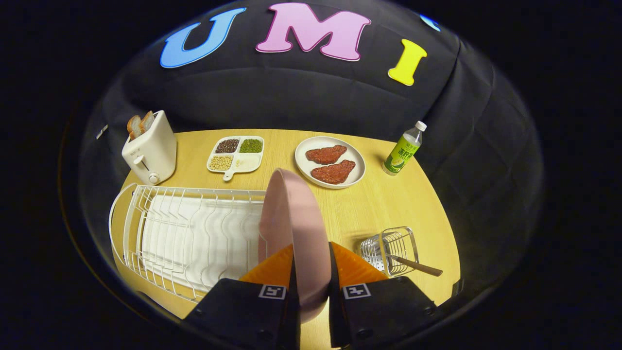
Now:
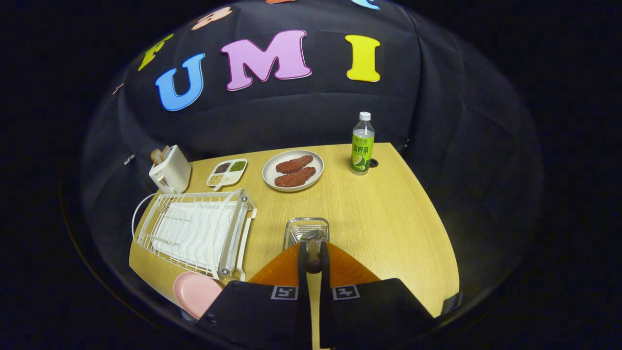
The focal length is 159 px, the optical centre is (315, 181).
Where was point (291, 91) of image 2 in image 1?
[330, 71]
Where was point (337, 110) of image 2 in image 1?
[366, 102]
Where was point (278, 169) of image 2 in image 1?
[310, 157]
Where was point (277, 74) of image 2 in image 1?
[323, 48]
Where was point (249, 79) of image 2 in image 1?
[288, 45]
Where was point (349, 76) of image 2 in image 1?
[389, 73]
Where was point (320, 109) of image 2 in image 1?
[351, 97]
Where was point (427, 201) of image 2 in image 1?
[439, 206]
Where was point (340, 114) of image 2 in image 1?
[367, 106]
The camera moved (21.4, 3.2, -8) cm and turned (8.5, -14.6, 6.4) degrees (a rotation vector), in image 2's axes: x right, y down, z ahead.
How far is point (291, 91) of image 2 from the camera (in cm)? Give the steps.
Match in image 1: (330, 71)
Lens distortion: too large to triangulate
Depth by eye ≈ 53.6 cm
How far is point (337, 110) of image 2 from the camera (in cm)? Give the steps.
Match in image 1: (366, 102)
Lens distortion: too large to triangulate
Depth by eye ≈ 61.5 cm
